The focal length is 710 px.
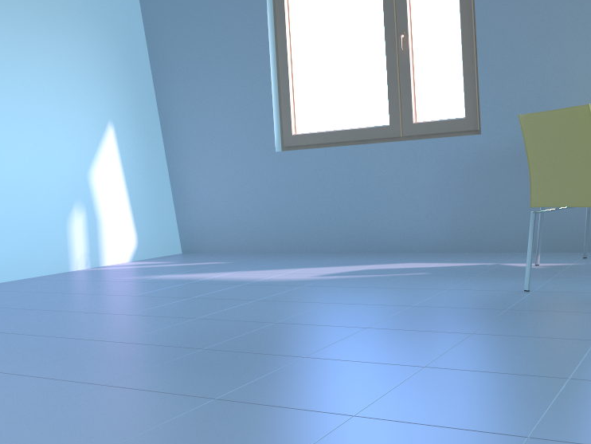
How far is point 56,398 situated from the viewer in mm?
1721

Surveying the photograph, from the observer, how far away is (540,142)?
8.67 feet

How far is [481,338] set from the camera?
2.03m

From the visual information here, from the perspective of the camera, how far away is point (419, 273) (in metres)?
3.48

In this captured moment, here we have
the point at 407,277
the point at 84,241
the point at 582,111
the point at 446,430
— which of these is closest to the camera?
the point at 446,430

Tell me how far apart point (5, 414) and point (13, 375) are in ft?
1.27

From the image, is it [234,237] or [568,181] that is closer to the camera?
[568,181]

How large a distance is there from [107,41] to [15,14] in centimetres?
75

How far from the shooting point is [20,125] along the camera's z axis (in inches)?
175

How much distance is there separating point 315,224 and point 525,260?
1.56 metres

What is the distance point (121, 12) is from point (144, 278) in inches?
92.2

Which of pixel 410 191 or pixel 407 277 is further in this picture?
pixel 410 191

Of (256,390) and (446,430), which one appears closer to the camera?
(446,430)

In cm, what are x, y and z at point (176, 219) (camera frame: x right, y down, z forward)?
(-91, -2, 548)

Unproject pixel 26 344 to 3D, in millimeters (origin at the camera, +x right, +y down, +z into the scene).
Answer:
(-882, 403, 2389)

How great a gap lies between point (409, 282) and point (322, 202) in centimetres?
166

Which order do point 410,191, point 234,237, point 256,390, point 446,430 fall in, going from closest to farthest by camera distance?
point 446,430 < point 256,390 < point 410,191 < point 234,237

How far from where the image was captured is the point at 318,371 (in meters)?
1.80

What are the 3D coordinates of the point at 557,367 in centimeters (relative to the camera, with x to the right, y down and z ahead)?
(63, 35, 167)

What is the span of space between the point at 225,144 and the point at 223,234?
0.66 m

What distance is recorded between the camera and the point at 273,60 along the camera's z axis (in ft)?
16.3

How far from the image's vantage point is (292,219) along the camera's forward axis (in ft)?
16.1

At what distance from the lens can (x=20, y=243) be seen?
4363mm
